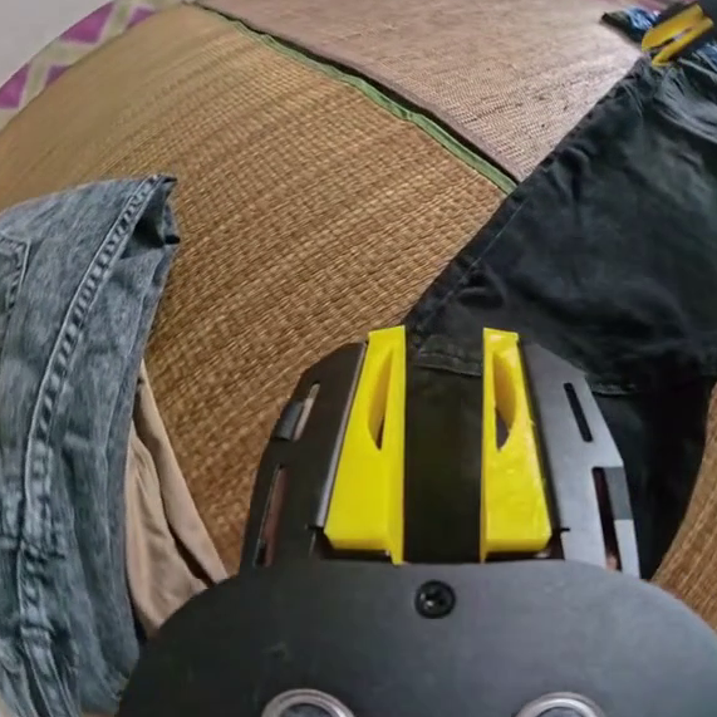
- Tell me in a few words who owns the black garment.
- Can't tell from the photo.
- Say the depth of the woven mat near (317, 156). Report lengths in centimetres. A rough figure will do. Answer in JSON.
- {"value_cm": 44}
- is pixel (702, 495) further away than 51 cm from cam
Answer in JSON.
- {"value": false}
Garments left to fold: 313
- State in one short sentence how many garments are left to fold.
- There are 313 garments left to fold.
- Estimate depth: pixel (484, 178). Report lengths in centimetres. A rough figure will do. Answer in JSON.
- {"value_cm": 39}
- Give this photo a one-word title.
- Laundry
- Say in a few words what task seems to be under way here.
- Handling or folding clothes
